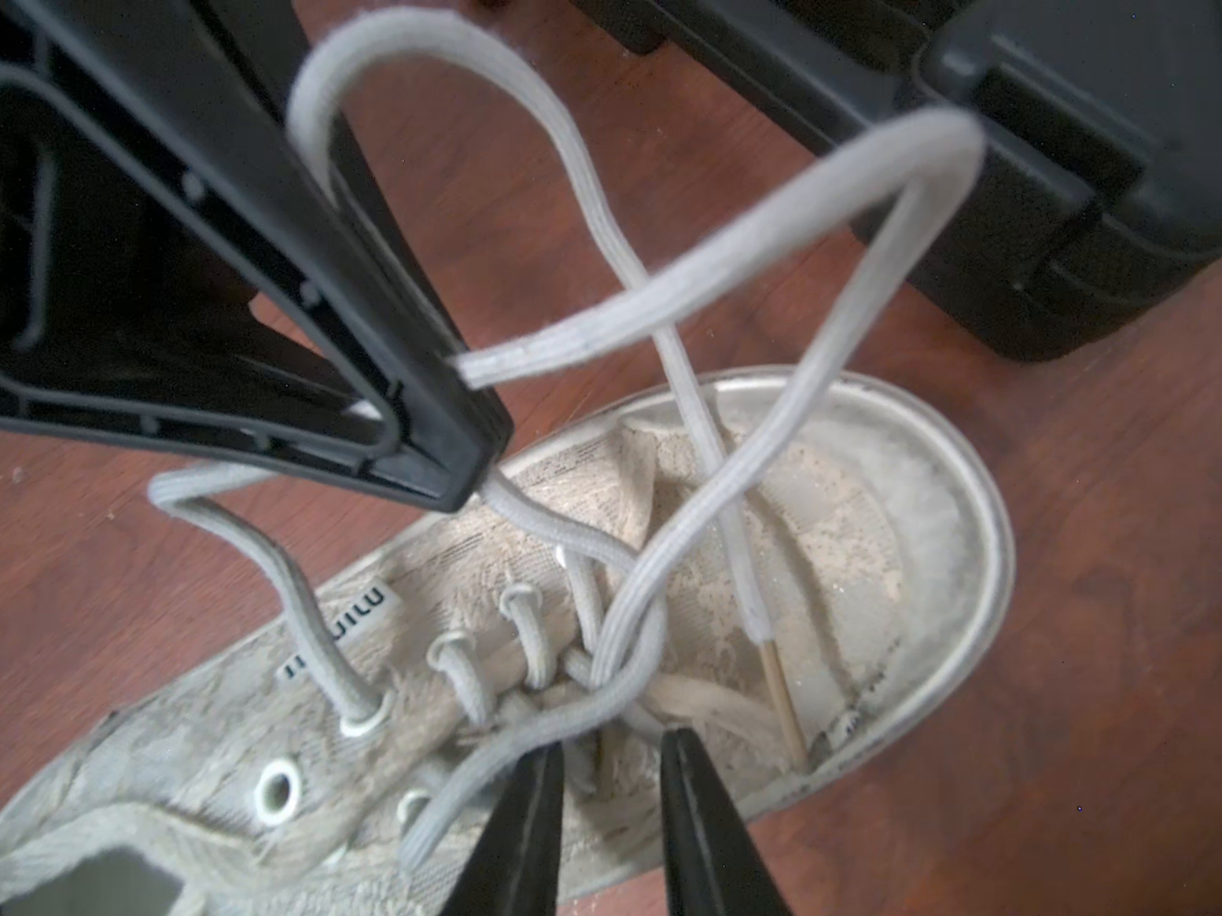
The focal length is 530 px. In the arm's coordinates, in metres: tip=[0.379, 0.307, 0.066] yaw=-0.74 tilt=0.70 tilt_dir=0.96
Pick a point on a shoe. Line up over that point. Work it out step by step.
Shoe: at (219, 820)
Where the gripper would land: (623, 755)
Gap right in the picture ≈ -0.061 m
Gap up in the picture ≈ -0.006 m
Picture right, in the arm's axes = (cos(yaw), sin(yaw)) = (cos(-0.74), sin(-0.74)) = (0.738, -0.674)
Picture up, in the arm's axes = (-sin(yaw), cos(yaw)) = (0.674, 0.738)
Move = gap right * picture right + gap up * picture up = -0.061 * (0.738, -0.674) + (-0.006) * (0.674, 0.738) = (-0.049, 0.037) m
Goal = tip + move = (0.379, 0.307) + (-0.049, 0.037) = (0.330, 0.344) m
Distance to move = sqrt((-0.049)^2 + 0.037^2) = 0.061 m
Lined up before the move (within 0.02 m)? 0.061 >= 0.02, so no
